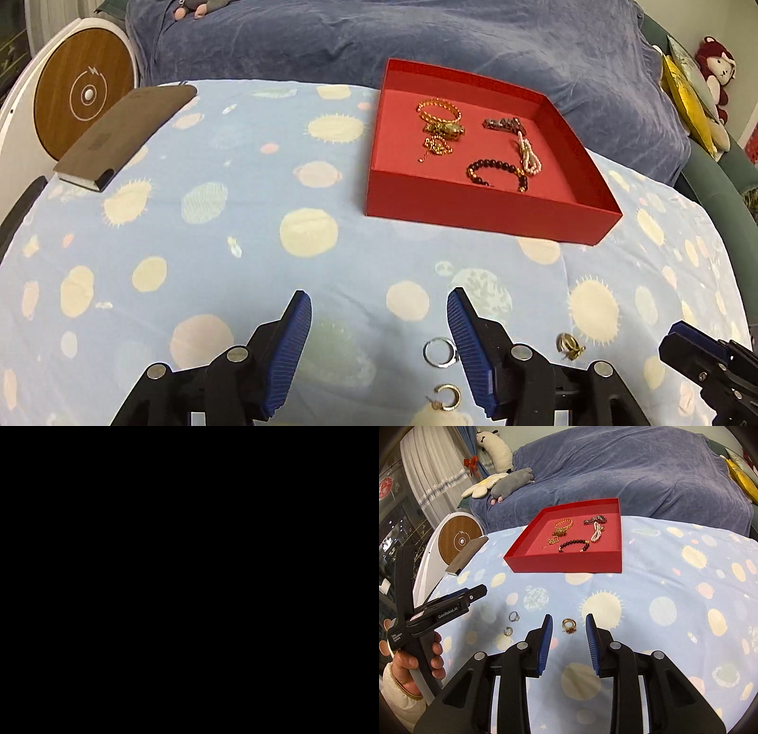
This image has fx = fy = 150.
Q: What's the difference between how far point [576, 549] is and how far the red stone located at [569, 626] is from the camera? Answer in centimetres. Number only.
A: 10.8
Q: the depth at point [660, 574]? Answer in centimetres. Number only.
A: 21.6
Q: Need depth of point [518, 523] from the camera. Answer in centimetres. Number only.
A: 98.9
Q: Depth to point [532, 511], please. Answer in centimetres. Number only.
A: 89.6
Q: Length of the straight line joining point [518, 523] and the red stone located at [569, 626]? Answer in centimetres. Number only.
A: 99.5
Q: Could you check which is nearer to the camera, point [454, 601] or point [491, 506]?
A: point [454, 601]
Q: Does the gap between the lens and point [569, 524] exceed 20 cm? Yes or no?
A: yes
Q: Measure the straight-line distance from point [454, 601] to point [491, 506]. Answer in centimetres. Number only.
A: 126.6
